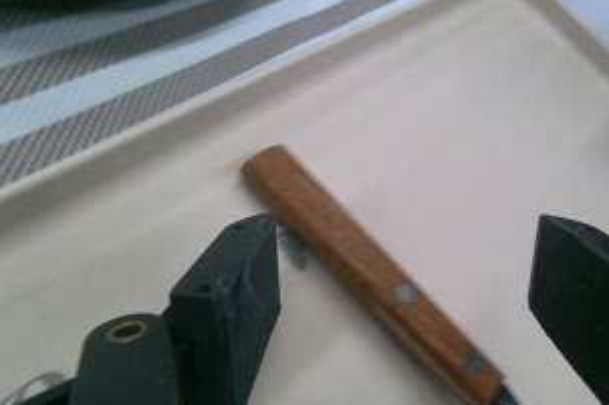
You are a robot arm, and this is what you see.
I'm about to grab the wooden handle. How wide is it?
14 mm

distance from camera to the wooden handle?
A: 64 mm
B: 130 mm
B: 130 mm

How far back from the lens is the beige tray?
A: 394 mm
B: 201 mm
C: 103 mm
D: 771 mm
B: 201 mm

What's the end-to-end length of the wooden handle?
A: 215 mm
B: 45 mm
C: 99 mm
C: 99 mm

